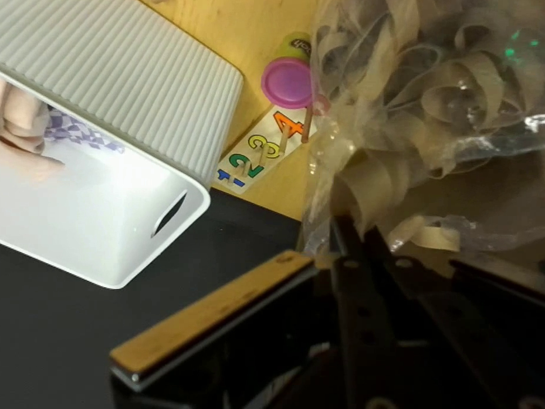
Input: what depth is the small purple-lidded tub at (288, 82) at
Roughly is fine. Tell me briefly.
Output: Approximately 15 inches.
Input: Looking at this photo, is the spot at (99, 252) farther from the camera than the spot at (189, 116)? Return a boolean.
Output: True
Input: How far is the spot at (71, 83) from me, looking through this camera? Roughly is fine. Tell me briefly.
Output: 12 inches.
